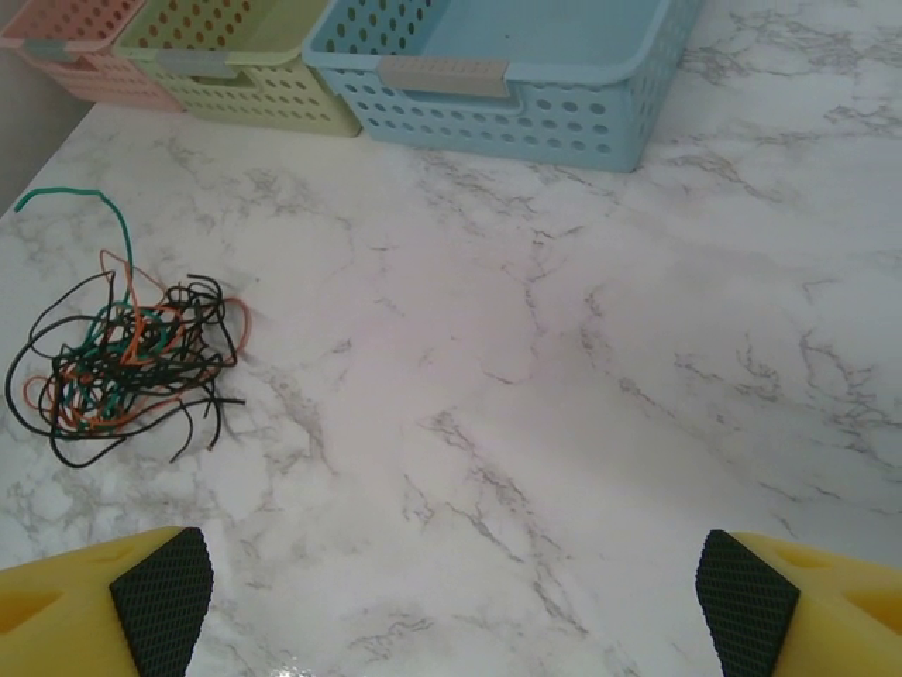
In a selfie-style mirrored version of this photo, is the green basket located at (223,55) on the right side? yes
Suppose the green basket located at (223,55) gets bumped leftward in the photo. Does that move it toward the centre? no
